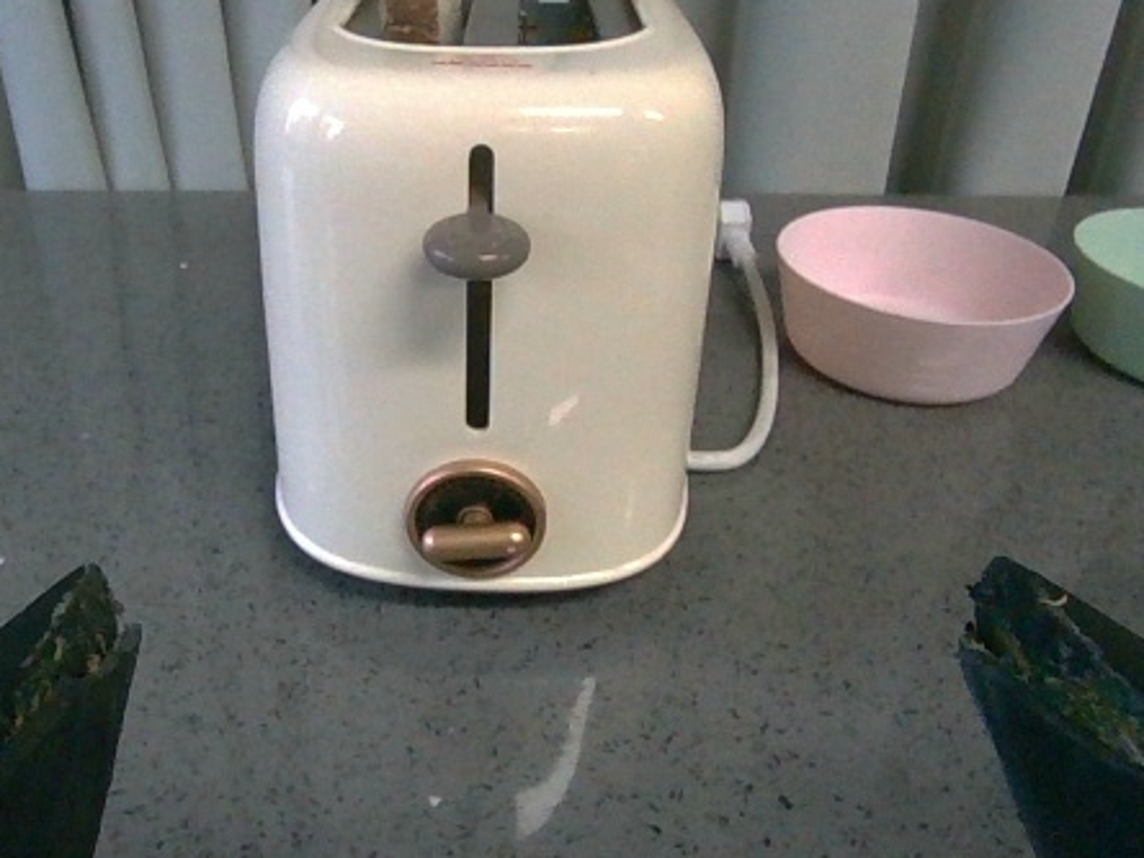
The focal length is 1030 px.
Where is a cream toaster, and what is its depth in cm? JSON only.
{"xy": [490, 202], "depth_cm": 24.4}
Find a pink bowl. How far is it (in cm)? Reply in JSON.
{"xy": [867, 313], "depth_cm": 39.1}
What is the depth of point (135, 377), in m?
0.44
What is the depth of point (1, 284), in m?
0.52
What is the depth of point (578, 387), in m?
0.27
